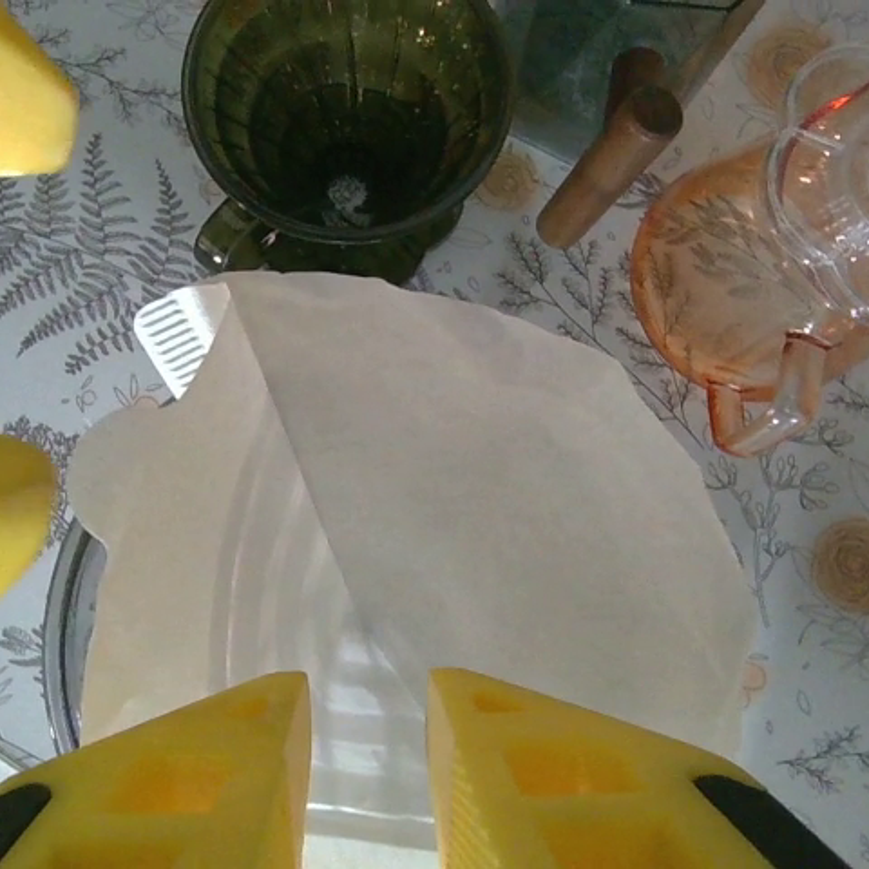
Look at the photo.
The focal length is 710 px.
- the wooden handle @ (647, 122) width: 1.8 centimetres
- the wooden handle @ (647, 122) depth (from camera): 21.3 centimetres
